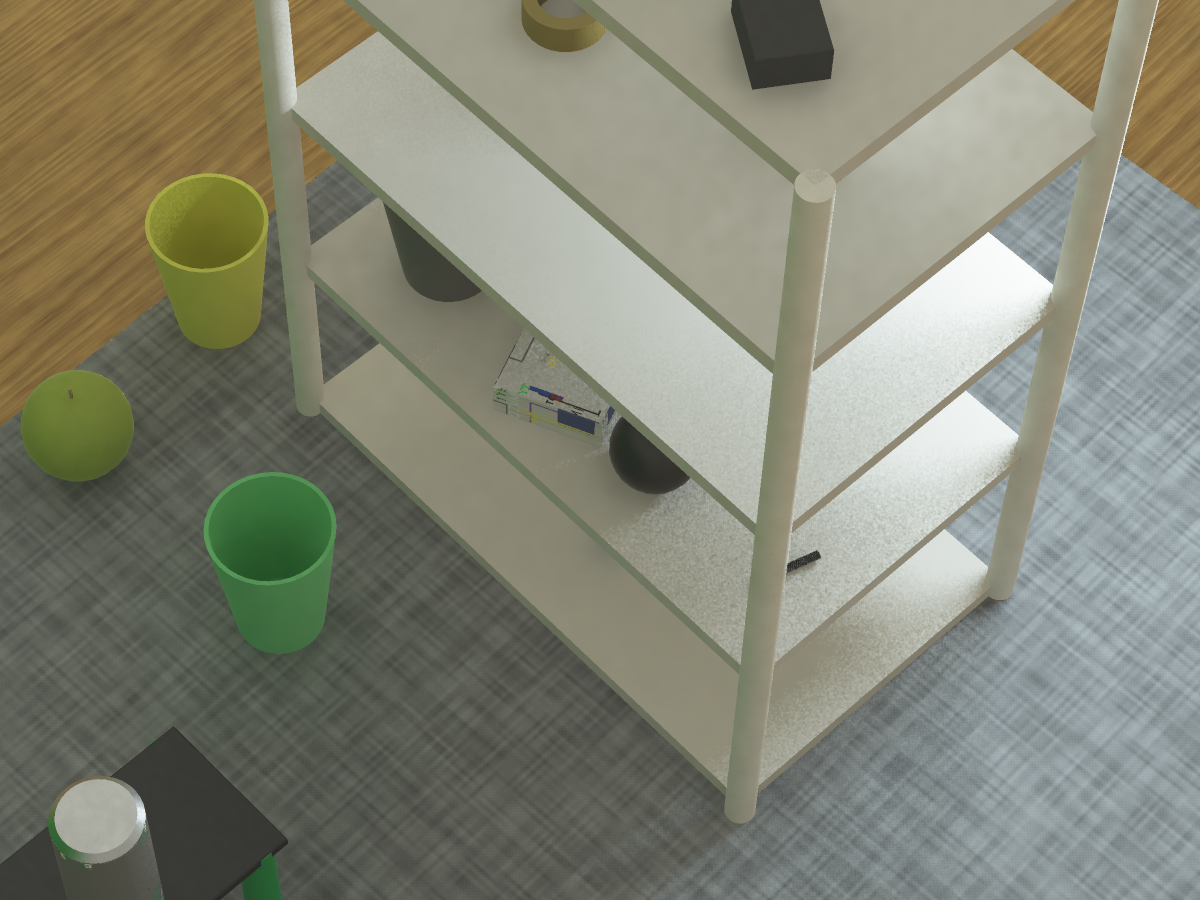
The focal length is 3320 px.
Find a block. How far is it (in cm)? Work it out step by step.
Pixel: (783, 41)
Endpoints: (740, 45), (828, 33)
Size in the image = sqrt((828 - 740)^2 + (45 - 33)^2) = 89 px
Actual size: about 4.2 cm
Depth = focal length * actual size / size in the image = 3320 * 4.2 / 89 = 156.7 cm
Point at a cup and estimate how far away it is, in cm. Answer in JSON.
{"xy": [273, 547], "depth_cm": 218.8}
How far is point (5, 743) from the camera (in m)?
2.147
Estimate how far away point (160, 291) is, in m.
3.078
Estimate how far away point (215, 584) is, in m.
2.214
